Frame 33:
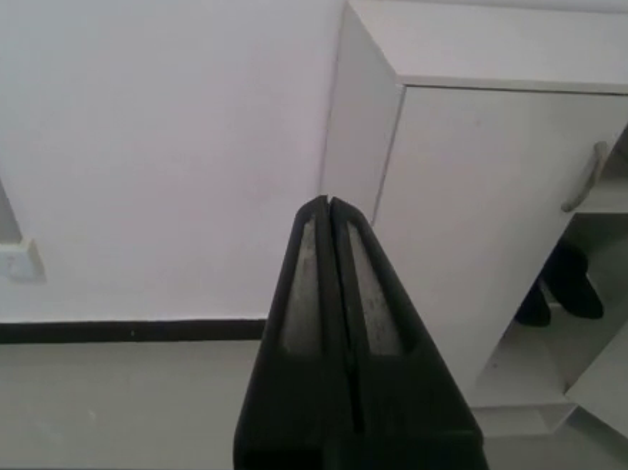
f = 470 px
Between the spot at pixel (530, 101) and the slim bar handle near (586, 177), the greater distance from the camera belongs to the slim bar handle near (586, 177).
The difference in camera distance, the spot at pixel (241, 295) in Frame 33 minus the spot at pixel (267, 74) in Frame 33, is 34.1 centimetres.
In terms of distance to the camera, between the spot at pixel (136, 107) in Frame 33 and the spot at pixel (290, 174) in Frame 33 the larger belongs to the spot at pixel (290, 174) in Frame 33.
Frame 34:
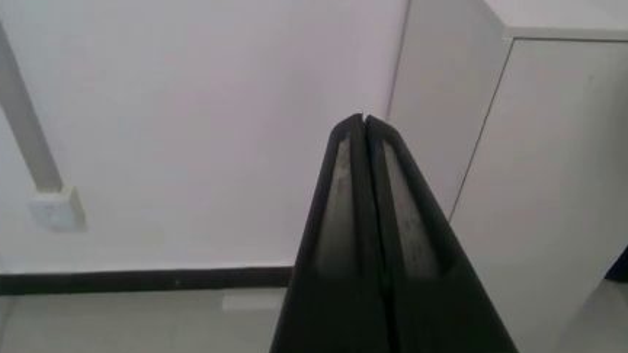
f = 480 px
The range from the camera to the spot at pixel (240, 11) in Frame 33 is 70.7 centimetres.
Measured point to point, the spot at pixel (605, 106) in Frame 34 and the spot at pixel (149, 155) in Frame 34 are 72.3 centimetres apart.
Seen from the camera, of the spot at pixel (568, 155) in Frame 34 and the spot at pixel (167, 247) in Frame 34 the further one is the spot at pixel (167, 247) in Frame 34.
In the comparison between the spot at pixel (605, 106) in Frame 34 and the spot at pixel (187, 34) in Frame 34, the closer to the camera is the spot at pixel (605, 106) in Frame 34.
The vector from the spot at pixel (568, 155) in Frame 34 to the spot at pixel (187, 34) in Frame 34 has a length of 54.8 centimetres.
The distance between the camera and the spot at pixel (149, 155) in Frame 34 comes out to 87.8 centimetres.
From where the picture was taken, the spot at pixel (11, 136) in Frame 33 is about 78.6 centimetres away.
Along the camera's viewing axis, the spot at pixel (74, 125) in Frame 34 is 82.1 centimetres out.
